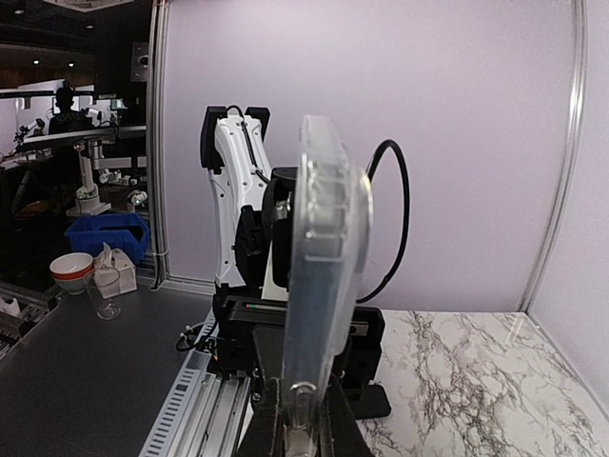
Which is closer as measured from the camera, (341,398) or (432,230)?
(341,398)

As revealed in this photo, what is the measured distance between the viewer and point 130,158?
80.3 centimetres

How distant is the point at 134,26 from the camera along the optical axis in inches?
27.84

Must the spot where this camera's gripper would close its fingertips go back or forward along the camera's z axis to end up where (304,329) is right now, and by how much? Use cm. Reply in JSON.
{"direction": "back", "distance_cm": 2.7}

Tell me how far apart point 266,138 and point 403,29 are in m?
0.393

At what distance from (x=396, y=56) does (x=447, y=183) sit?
311mm

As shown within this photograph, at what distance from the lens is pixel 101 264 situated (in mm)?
716

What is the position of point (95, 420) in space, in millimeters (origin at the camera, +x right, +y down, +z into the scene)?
(-312, 301, 381)

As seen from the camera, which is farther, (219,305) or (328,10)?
(328,10)

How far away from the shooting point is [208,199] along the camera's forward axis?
75.0cm

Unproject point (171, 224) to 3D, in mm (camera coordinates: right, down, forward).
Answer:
(-309, -5, 774)

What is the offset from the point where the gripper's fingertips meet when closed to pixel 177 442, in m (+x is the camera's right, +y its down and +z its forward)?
(-0.173, 0.260, 0.288)

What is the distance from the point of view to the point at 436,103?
65.2 cm

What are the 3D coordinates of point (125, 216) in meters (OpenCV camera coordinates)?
(-0.533, -0.030, 0.926)

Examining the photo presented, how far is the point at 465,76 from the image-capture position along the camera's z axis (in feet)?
2.053

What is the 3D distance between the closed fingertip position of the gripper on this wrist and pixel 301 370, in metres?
0.029

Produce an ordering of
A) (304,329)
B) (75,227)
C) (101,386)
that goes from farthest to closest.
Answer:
1. (75,227)
2. (101,386)
3. (304,329)

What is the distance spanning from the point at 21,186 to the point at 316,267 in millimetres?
3636

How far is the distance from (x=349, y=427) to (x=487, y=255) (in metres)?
0.851

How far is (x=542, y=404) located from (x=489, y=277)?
1.305ft

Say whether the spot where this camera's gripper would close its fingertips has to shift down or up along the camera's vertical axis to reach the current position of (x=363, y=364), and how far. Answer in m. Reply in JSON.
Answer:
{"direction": "down", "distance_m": 0.039}

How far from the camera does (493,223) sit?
2.405 ft

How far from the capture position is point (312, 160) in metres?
0.063

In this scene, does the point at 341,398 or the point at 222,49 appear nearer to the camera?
the point at 341,398

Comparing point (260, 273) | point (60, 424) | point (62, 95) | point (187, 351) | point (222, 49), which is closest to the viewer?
point (260, 273)

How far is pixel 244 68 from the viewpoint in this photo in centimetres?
65.0

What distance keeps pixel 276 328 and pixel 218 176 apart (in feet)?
1.227
